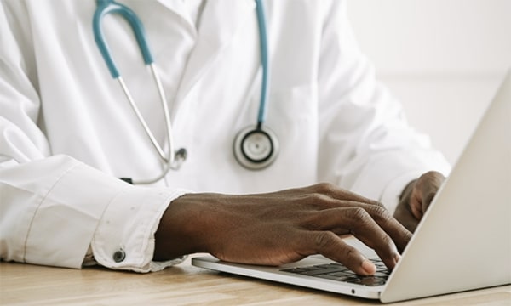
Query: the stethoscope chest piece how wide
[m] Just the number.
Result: 0.046
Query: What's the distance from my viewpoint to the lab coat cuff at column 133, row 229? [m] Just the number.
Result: 0.909
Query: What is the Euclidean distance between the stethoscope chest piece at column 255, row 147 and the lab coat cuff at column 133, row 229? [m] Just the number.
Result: 0.415
